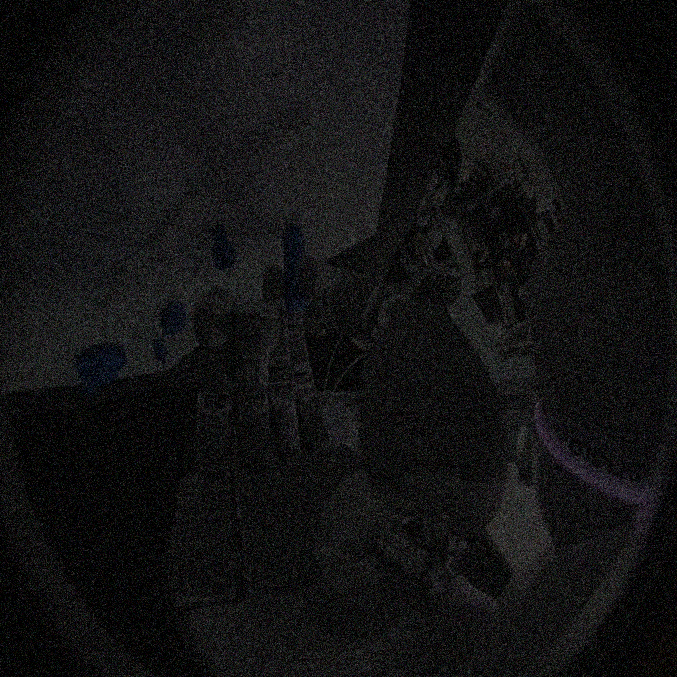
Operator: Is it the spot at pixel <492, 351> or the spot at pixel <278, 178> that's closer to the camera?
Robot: The spot at pixel <278, 178>.
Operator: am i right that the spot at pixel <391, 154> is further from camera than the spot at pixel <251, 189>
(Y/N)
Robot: Y.
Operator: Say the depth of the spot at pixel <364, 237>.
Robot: About 8.7 in.
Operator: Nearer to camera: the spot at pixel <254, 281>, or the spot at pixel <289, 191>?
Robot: The spot at pixel <289, 191>.
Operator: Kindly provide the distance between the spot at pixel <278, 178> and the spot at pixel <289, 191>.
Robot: About 0.6 in.
